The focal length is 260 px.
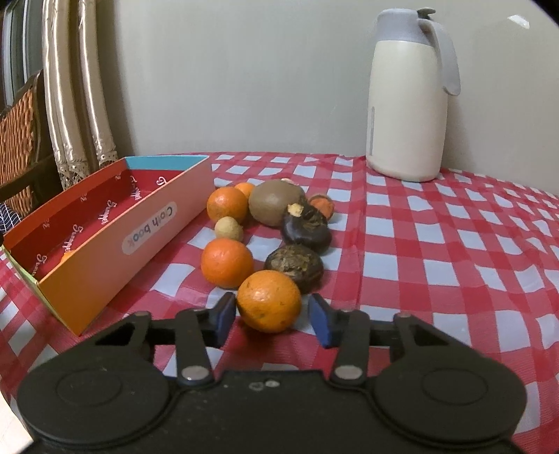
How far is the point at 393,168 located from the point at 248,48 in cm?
36.2

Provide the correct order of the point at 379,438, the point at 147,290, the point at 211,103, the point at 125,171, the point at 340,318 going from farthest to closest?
the point at 211,103 → the point at 125,171 → the point at 147,290 → the point at 340,318 → the point at 379,438

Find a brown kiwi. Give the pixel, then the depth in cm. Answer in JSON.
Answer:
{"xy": [276, 202], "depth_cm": 24.1}

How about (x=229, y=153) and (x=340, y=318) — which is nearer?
(x=340, y=318)

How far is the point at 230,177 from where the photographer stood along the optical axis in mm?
388

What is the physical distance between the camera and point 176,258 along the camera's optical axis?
0.227 meters

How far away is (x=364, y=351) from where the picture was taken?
2.54 inches

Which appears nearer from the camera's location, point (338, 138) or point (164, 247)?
point (164, 247)

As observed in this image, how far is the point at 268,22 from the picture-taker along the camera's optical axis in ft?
1.228

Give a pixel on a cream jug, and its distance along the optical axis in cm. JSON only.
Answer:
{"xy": [407, 115], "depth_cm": 29.3}

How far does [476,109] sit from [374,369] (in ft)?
1.651

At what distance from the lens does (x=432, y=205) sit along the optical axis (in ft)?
0.918

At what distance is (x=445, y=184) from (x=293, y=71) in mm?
338

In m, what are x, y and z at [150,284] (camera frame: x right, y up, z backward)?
(-0.102, -0.040, -0.200)

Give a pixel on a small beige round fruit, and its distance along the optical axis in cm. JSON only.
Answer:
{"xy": [229, 228], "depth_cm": 22.7}

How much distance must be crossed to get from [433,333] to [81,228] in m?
0.383

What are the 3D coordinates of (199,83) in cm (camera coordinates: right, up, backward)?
(-15.9, 33.7, -48.6)

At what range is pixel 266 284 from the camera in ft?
0.478

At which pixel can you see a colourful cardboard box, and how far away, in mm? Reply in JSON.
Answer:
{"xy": [115, 251], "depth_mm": 184}

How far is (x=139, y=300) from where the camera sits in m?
0.184

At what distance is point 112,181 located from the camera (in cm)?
32.9
